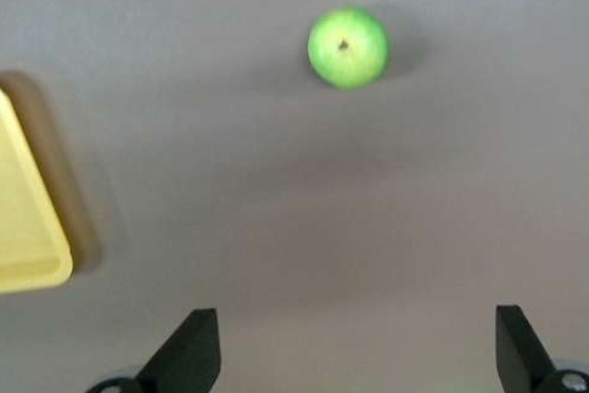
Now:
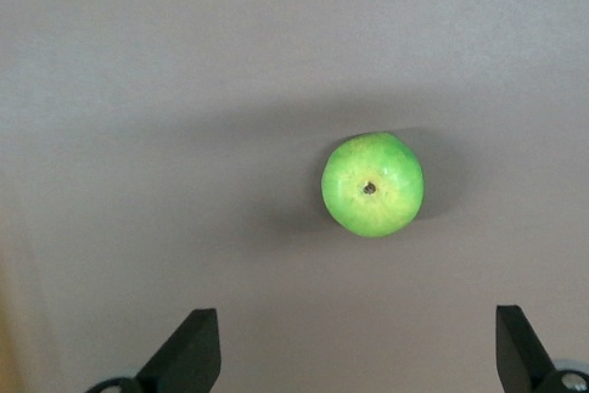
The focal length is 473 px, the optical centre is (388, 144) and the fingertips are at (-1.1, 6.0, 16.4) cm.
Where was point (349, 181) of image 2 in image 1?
[328, 41]
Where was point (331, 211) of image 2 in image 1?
[315, 65]
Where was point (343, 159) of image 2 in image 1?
[322, 24]
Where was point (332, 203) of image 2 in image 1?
[315, 59]
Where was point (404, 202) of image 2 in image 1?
[371, 55]
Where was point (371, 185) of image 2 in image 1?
[344, 42]
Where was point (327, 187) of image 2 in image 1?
[312, 47]
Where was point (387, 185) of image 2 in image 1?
[356, 41]
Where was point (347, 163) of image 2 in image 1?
[325, 26]
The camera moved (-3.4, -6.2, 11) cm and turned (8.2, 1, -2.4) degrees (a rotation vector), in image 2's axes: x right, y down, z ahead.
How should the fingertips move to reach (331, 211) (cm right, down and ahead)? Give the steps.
Same point in image 1: (315, 65)
Lens distortion: small
Corrected for the turn = (315, 65) rotated by (-8.2, -1, 2.4) degrees = (310, 130)
Shift in y = 130 - 211 = -81 px
Pixels from centre = 130 - 144 = -14 px
Depth = (focal length · move down - pixels from centre · move ahead) / shift = (473 · (-6.2) - (-14) · 11) / (-81) = (-2932.6 - (-154)) / (-81) = -2778.6 / (-81) = 34.3 cm
Right of the camera = (x - centre x) · depth / focal length = (331 - 388) · 34.3 / 473 = -4.1 cm
Down from the camera = (y - centre y) · depth / focal length = (211 - 144) · 34.3 / 473 = 4.9 cm
From the fingertips = (right, down, depth) - fingertips = (-4.1, 4.9, 34.3) - (-1.1, 6.0, 16.4) = (-3.0, -1.1, 17.9) cm
Would closing now pinch that exact spot? no
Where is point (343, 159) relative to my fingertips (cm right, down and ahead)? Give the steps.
Same point in image 1: (322, 24)
Lens distortion: small
Corrected for the turn = (322, 24) rotated by (-8.2, -1, 2.4) degrees = (319, 91)
Shift in y = 91 - 159 = -68 px
Pixels from centre = 91 - 144 = -53 px
Depth = (focal length · move down - pixels from centre · move ahead) / shift = (473 · (-6.2) - (-53) · 11) / (-68) = (-2932.6 - (-583)) / (-68) = -2349.6 / (-68) = 34.6 cm
Right of the camera = (x - centre x) · depth / focal length = (343 - 388) · 34.6 / 473 = -3.3 cm
Down from the camera = (y - centre y) · depth / focal length = (159 - 144) · 34.6 / 473 = 1.1 cm
From the fingertips = (right, down, depth) - fingertips = (-3.3, 1.1, 34.6) - (-1.1, 6.0, 16.4) = (-2.2, -4.9, 18.2) cm
Would closing now pinch that exact spot? no
